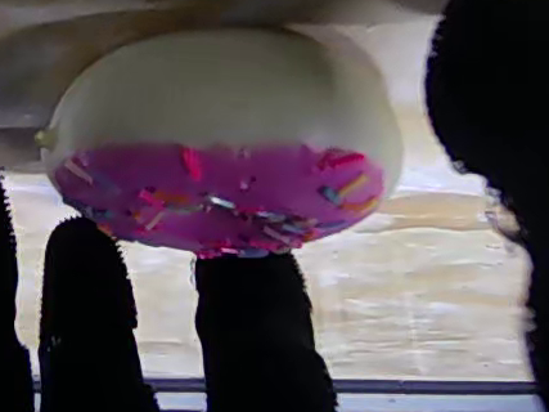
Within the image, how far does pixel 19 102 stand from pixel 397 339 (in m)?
0.257

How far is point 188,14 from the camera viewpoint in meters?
0.099

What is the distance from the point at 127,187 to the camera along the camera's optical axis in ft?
0.340

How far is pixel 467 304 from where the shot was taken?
0.922 ft

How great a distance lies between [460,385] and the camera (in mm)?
489

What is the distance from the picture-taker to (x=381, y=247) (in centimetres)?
21.3

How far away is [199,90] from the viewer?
0.094 meters

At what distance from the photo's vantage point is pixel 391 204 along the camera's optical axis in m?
0.177

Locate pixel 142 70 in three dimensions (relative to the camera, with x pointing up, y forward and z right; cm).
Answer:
(1.9, 9.7, -1.9)

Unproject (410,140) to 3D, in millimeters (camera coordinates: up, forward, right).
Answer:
(13, 143, 26)

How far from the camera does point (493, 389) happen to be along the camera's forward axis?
0.489 metres

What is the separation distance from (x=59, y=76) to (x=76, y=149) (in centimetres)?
1.9

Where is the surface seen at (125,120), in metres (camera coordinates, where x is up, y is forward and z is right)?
(0.012, 0.096, -0.021)

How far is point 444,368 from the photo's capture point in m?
0.437
